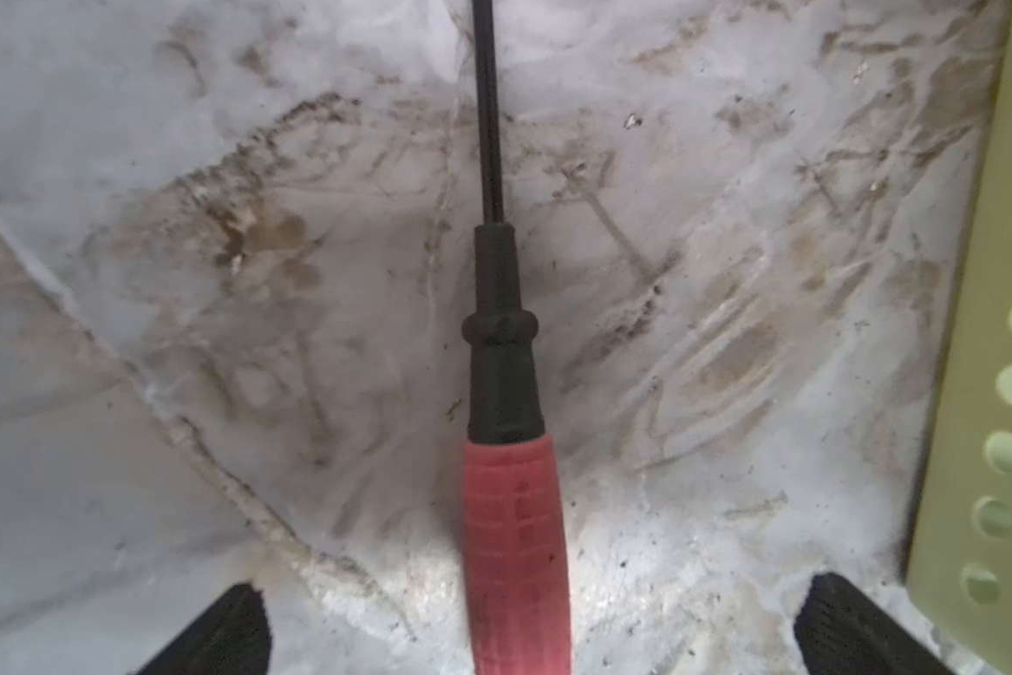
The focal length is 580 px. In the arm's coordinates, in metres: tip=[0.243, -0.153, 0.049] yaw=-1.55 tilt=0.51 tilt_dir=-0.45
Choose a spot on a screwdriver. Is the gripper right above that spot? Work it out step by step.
Screwdriver: at (502, 314)
Spot straight below the gripper: (512, 546)
Error right in the image ≈ 0.000 m
Error up in the image ≈ 0.041 m
Image right, in the arm's axes = (cos(yaw), sin(yaw)) = (cos(-1.55), sin(-1.55)) = (0.021, -1.000)
Image up, in the arm's axes = (-sin(yaw), cos(yaw)) = (1.000, 0.021)
Move = error right · image right + error up · image up = 0.000 · (0.021, -1.000) + 0.041 · (1.000, 0.021) = (0.041, 0.001) m
Goal = tip + move = (0.243, -0.153) + (0.041, 0.001) = (0.284, -0.152) m
Length of the move = √(0.041² + 0.001²) = 0.041 m
Lined up (within 0.02 m)? 0.041 ≥ 0.02, so no
